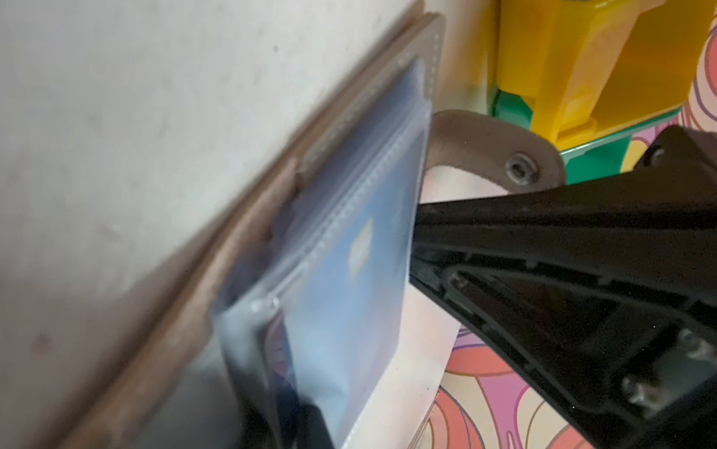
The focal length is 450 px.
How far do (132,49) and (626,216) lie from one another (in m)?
0.134

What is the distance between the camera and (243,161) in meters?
0.058

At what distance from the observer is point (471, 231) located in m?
0.136

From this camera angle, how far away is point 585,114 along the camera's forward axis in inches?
8.51

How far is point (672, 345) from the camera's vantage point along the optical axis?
0.132m

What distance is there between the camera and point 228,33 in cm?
4.6

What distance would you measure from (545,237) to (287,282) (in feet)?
0.268

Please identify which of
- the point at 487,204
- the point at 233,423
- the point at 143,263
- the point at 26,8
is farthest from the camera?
the point at 487,204

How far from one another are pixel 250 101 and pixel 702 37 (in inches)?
10.09

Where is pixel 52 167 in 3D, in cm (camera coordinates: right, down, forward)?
(-2.6, -0.4, 3.4)

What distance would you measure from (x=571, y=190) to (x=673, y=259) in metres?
0.029

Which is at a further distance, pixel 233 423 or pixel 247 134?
pixel 233 423

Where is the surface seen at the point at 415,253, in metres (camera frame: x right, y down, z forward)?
(0.016, 0.008, 0.144)

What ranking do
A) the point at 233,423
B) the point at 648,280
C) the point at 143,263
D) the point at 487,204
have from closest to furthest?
the point at 143,263, the point at 233,423, the point at 648,280, the point at 487,204

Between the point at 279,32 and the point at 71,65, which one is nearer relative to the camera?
the point at 71,65

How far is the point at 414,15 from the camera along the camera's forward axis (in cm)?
10.0

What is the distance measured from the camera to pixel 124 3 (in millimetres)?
34

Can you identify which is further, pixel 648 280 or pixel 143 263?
pixel 648 280

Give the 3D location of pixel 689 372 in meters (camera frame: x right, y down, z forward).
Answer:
(0.078, 0.032, 0.128)

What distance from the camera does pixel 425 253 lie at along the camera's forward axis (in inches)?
5.63

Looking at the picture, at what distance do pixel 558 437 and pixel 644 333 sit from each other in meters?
0.664

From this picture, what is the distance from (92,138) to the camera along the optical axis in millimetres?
36

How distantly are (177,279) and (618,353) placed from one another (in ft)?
0.426
